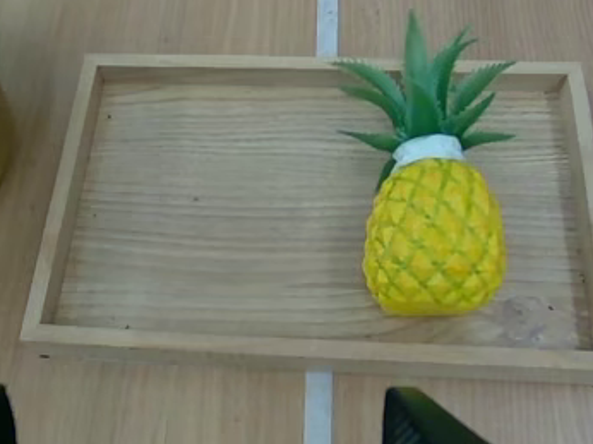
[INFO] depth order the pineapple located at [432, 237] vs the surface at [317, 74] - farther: the surface at [317, 74]
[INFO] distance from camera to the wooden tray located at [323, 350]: 282 mm
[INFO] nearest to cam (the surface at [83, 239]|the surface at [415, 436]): the surface at [415, 436]
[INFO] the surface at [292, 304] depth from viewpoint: 306 mm
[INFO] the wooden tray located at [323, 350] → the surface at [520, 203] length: 124 mm
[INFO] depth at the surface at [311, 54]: 379 mm
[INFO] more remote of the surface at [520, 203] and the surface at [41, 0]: the surface at [41, 0]
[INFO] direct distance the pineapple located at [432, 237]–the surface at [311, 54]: 164 mm
